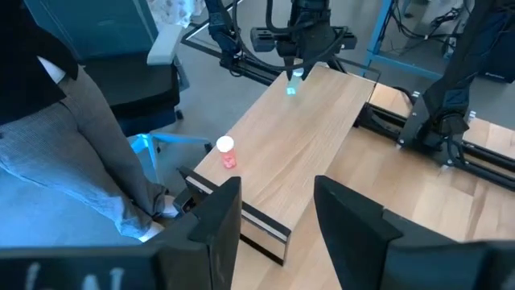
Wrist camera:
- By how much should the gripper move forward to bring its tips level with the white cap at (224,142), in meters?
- 0.295 m
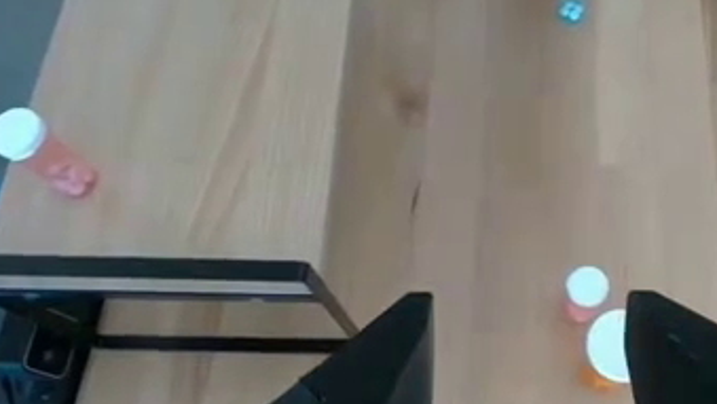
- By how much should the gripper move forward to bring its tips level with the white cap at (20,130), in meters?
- 0.243 m
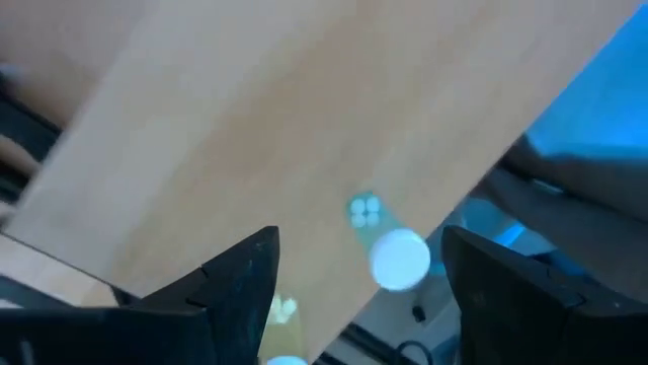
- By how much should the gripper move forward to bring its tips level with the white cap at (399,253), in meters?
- 0.027 m
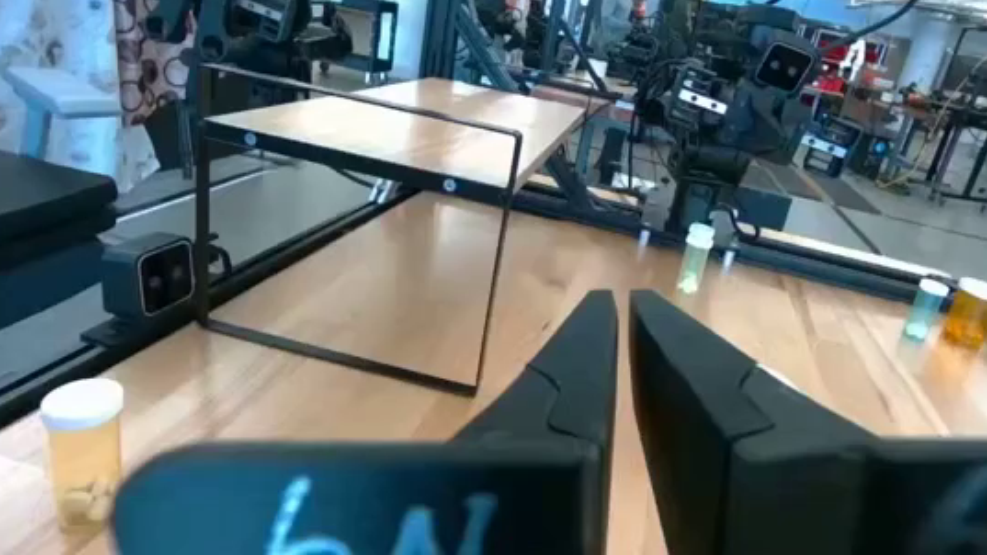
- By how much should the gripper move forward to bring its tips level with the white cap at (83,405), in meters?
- 0.107 m
